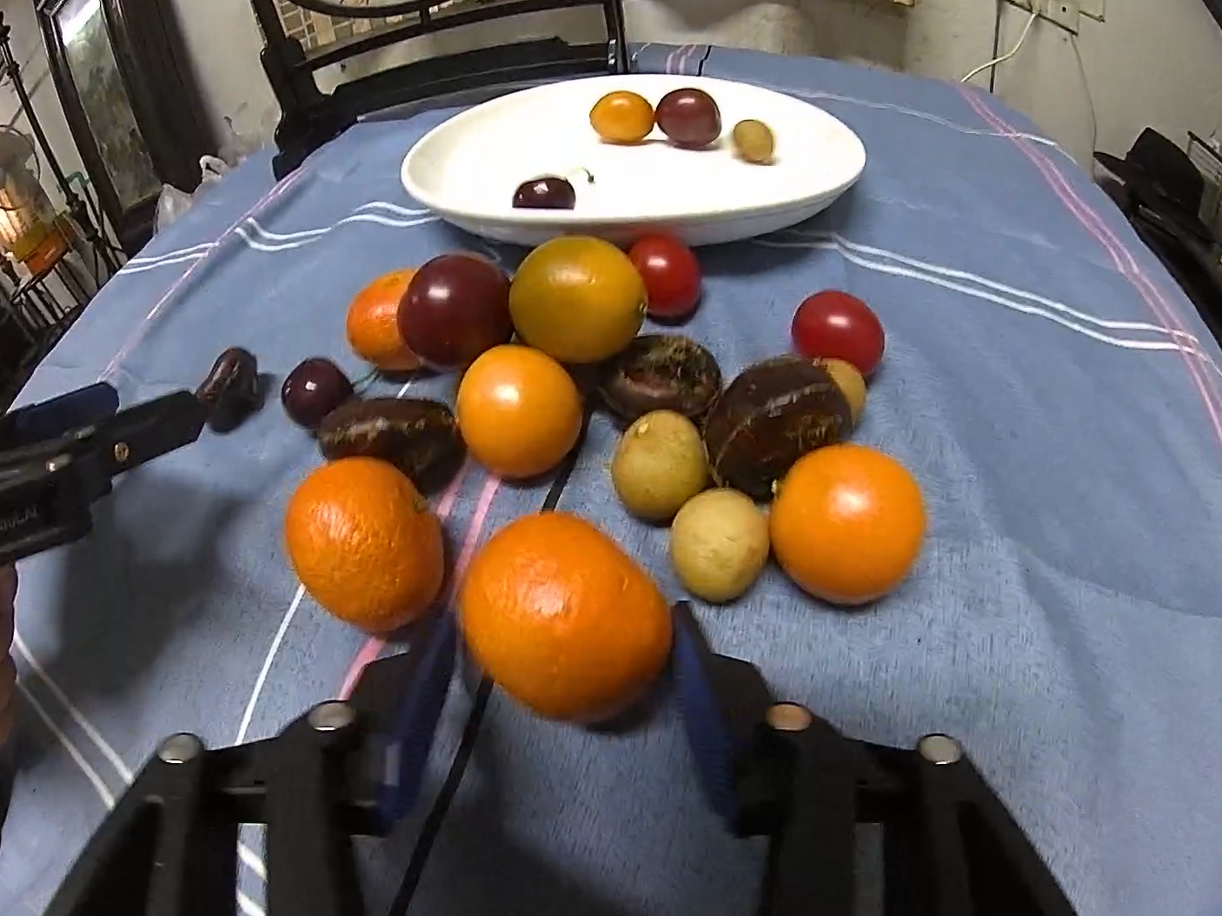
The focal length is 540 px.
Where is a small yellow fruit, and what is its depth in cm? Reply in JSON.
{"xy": [720, 540], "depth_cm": 11.7}
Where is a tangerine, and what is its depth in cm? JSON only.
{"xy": [566, 623], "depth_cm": 9.0}
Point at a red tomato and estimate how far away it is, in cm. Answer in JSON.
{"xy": [831, 325], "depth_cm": 14.8}
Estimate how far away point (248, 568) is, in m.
0.154
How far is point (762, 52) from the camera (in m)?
0.448
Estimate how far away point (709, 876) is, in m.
0.088
